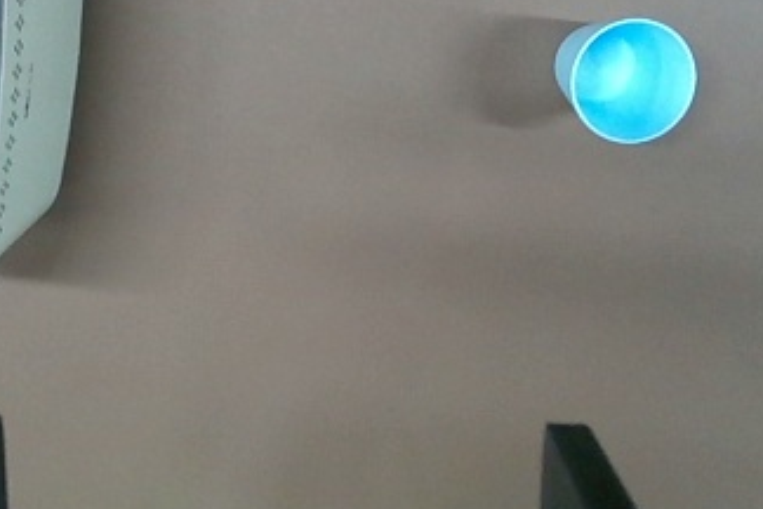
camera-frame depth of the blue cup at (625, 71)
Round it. 62 centimeters.
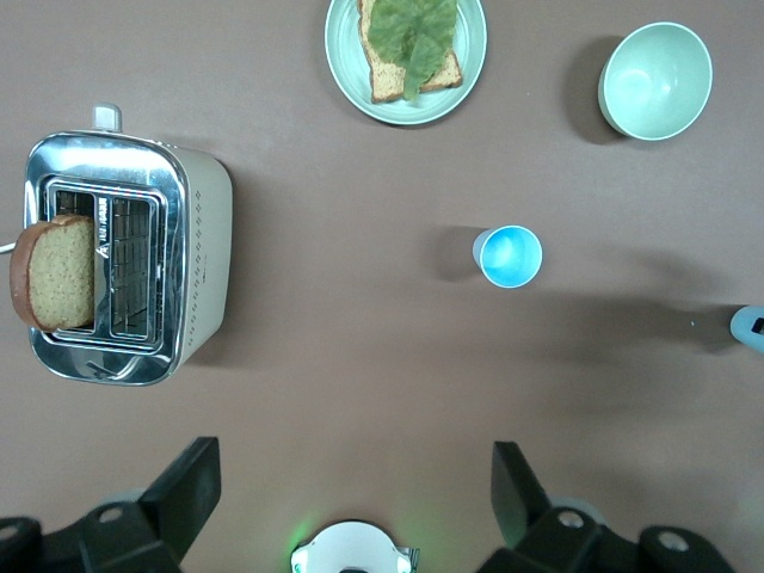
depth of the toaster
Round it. 44 centimeters.
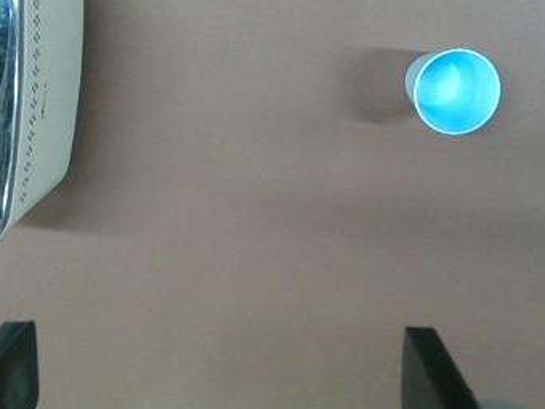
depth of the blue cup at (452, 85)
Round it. 61 centimeters.
